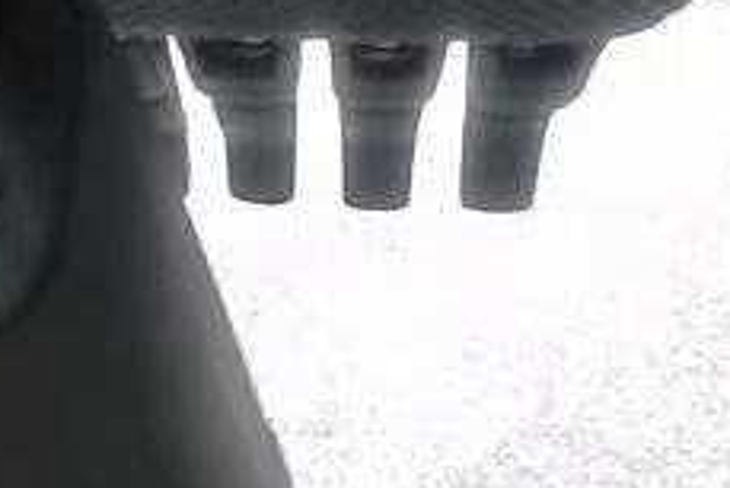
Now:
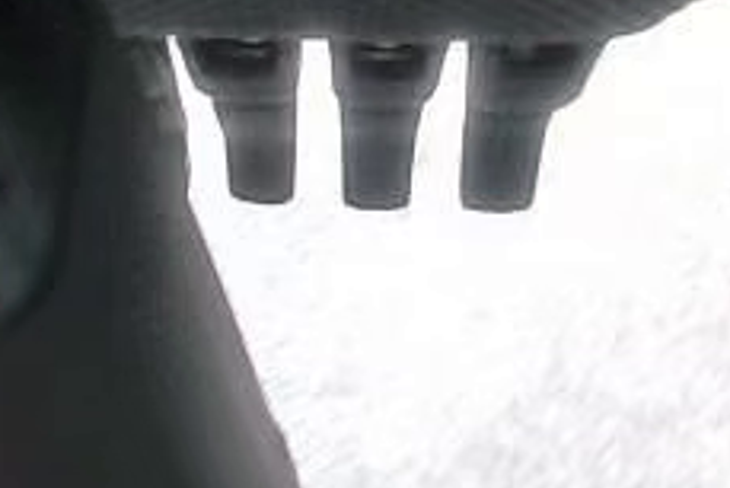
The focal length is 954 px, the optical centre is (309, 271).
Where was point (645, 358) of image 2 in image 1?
[634, 398]
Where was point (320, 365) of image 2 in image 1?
[300, 403]
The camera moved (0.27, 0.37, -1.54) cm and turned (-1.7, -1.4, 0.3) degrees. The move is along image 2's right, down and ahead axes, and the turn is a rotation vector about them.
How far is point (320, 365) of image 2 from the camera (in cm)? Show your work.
In image 1: (300, 403)
Lens distortion: small
With the camera's turn undone = (300, 403) rotated by (1.7, 1.4, -0.3) degrees = (324, 374)
Disparity in y = 374 - 365 = 9 px, too small to triangulate
Depth by eye ≈ 56.9 cm
